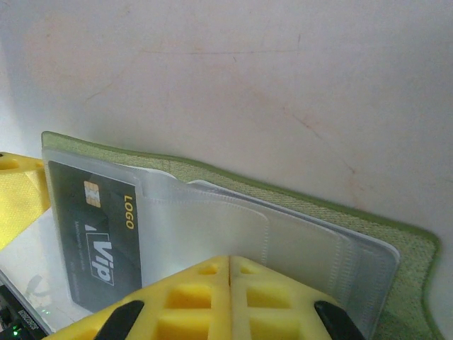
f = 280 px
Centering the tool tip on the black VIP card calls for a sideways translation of 58 mm left.
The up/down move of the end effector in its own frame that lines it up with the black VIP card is 4 mm up.
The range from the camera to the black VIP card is 119 mm.
